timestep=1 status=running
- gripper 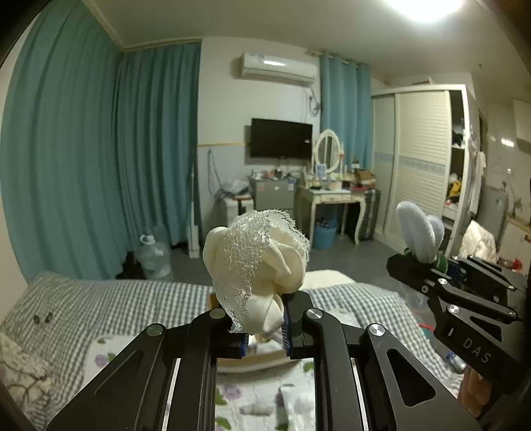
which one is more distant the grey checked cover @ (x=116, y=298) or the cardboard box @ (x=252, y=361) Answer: The grey checked cover is more distant.
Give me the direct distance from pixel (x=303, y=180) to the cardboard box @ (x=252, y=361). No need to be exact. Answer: Around 2.1 m, point to point.
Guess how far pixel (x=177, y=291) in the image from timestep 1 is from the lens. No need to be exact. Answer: Approximately 0.6 m.
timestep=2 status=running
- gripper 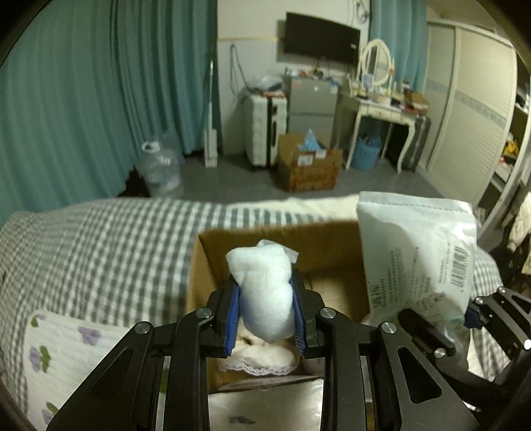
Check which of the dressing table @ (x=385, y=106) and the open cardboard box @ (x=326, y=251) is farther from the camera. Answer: The more distant is the dressing table.
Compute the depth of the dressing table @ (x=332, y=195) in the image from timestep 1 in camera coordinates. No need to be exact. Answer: I'd say 2.1 m.
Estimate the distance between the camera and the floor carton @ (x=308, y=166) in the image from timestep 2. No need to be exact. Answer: It's roughly 1.3 m from the lens.
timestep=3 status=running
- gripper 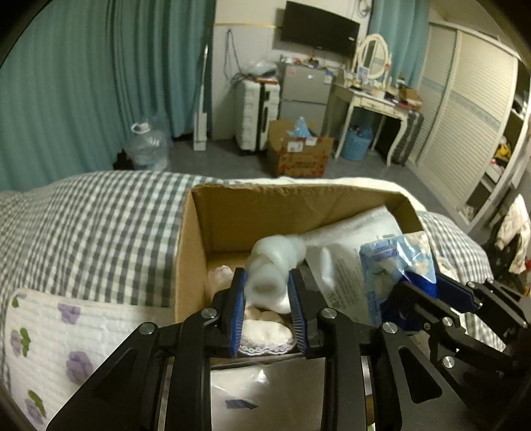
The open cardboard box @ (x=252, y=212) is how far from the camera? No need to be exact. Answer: 0.2 m from the camera.
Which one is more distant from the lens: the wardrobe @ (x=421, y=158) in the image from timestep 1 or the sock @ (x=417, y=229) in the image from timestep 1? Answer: I'd go with the wardrobe.
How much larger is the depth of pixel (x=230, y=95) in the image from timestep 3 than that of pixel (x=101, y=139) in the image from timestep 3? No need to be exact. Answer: Around 0.4 m deeper.
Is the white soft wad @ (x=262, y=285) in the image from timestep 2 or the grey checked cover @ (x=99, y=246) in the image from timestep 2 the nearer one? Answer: The white soft wad sits closer.
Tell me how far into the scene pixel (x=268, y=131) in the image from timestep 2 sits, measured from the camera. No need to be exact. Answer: It's roughly 1.5 m from the lens.
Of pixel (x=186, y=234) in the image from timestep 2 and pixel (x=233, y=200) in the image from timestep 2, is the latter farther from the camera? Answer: yes
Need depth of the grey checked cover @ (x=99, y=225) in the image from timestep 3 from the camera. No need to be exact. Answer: About 0.2 m from the camera.
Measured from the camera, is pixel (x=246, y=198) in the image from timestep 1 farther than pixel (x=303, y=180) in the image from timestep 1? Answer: no
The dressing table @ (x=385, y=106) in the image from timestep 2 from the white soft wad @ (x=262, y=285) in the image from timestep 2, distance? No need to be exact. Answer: Straight line: 2.0 m.
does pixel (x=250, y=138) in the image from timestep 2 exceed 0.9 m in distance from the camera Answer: yes
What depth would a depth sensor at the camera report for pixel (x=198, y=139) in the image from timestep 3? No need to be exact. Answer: Its depth is about 1.7 m.
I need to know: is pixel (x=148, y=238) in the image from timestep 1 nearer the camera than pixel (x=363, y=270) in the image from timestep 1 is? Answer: yes
